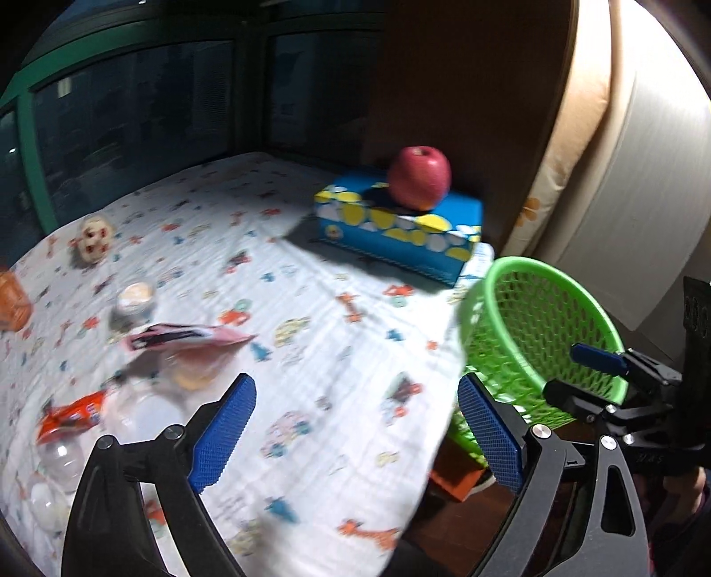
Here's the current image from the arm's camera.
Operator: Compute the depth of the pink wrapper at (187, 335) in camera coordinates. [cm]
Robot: 20.9 centimeters
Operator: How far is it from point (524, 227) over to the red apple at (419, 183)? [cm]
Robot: 53.9 centimeters
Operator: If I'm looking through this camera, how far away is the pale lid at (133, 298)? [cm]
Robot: 26.6 centimeters
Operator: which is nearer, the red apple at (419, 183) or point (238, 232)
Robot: The red apple at (419, 183)
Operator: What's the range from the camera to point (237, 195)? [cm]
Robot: 51.6 centimeters
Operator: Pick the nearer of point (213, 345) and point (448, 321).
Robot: Point (213, 345)
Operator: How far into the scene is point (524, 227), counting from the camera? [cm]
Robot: 65.0 centimeters
